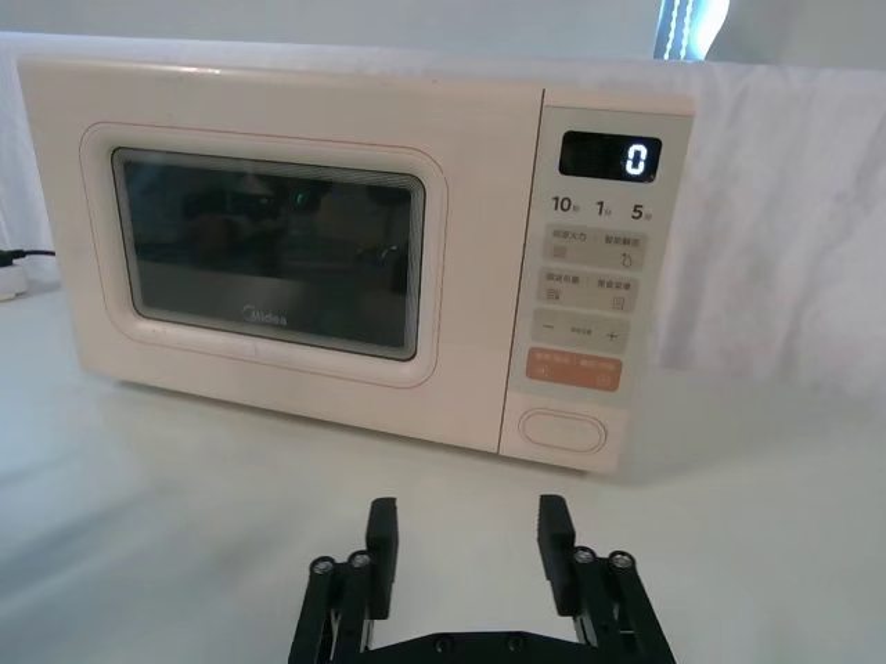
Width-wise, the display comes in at 0.9 inches.
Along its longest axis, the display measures 2.0 inches.
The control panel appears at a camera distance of 12.7 inches.
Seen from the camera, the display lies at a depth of 11.7 inches.
